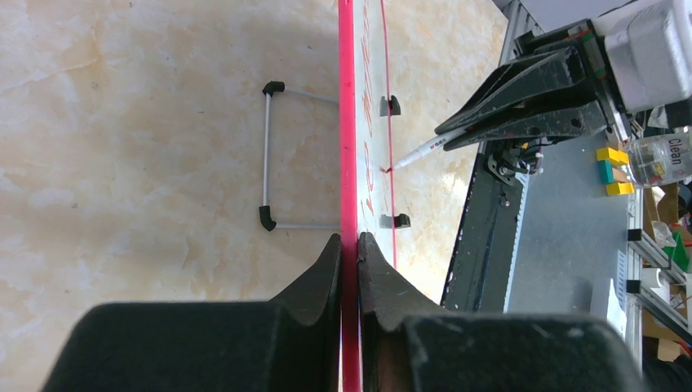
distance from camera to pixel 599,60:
214 mm
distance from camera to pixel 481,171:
556 mm
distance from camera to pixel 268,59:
384 mm
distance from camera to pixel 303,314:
70 mm
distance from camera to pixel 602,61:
214 mm
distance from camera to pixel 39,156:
264 mm
